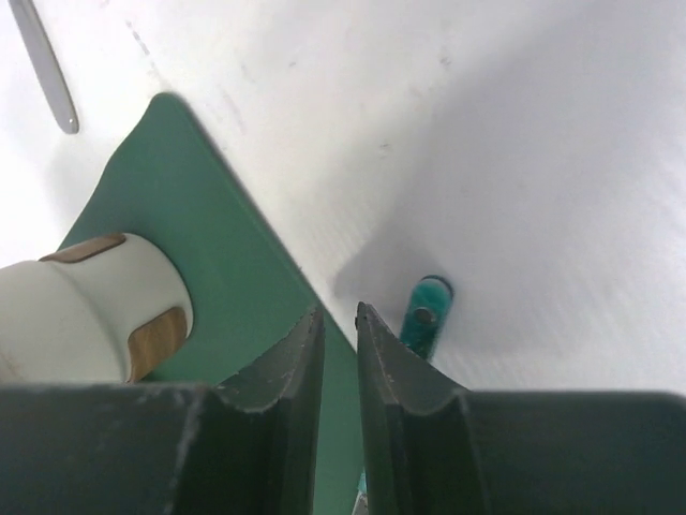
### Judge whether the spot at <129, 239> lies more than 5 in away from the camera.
yep

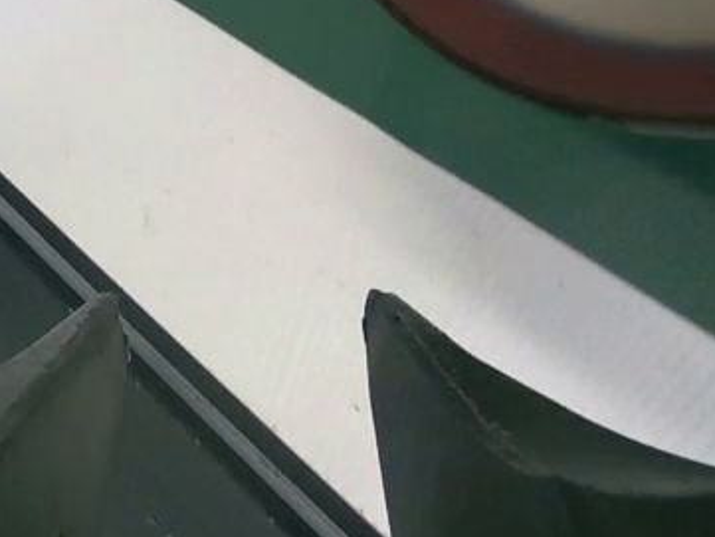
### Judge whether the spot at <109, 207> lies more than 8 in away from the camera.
yep

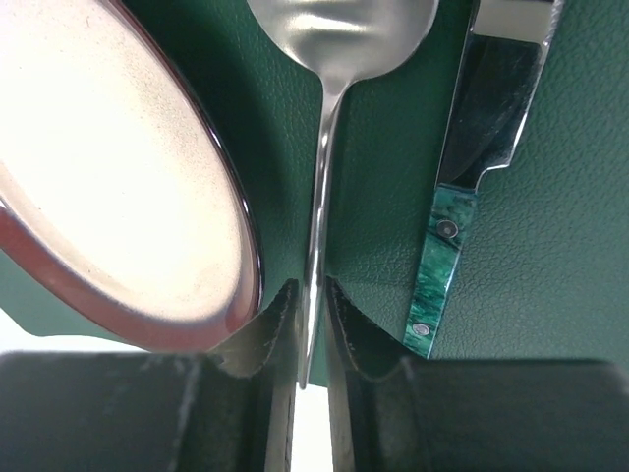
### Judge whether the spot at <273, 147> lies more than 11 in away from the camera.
nope

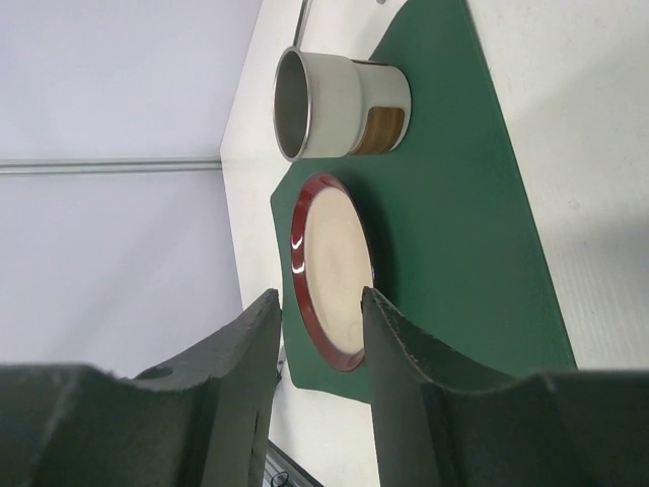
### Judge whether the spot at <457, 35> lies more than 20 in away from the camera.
nope

